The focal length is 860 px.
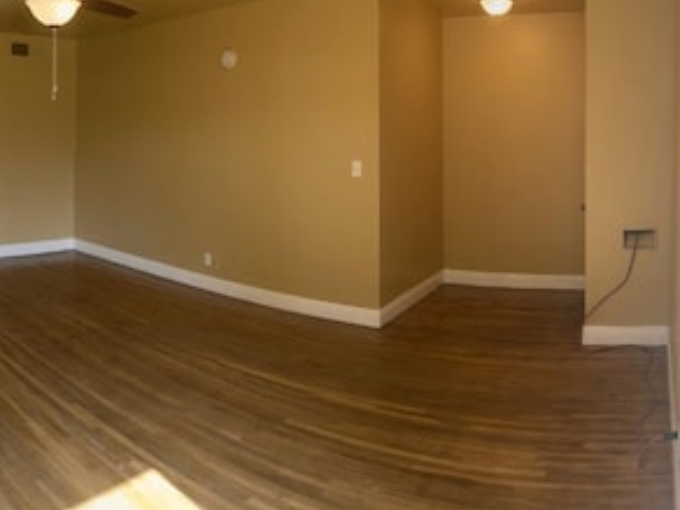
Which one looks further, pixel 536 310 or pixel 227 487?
pixel 536 310

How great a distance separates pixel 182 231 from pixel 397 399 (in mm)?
3472

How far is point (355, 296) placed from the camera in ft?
19.0

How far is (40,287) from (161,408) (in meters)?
3.23

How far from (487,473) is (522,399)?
103cm

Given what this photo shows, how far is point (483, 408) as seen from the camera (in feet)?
13.2

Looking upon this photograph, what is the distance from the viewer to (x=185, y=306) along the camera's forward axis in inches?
242

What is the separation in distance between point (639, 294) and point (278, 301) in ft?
7.73

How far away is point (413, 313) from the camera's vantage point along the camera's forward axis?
20.3 feet

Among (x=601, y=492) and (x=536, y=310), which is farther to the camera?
(x=536, y=310)

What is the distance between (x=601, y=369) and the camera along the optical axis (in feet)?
15.6

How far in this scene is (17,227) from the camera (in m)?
8.20

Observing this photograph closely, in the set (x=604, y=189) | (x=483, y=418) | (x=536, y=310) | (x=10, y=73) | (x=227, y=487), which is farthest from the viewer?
(x=10, y=73)

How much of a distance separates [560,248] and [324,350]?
9.75 ft

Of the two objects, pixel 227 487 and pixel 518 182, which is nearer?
pixel 227 487

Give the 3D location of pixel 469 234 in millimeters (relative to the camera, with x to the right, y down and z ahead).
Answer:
(1062, -179, 7429)

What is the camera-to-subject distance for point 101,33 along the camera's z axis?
780 centimetres

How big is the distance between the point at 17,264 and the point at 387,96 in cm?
402

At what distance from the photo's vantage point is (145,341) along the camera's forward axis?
16.6ft

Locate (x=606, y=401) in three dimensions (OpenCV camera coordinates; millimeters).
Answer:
(1202, 670, 4156)

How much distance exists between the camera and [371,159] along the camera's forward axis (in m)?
5.60

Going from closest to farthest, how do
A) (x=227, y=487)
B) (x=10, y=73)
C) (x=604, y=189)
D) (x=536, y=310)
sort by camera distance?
(x=227, y=487) → (x=604, y=189) → (x=536, y=310) → (x=10, y=73)

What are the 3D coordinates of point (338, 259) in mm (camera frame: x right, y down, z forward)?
(-19, 30, 5822)
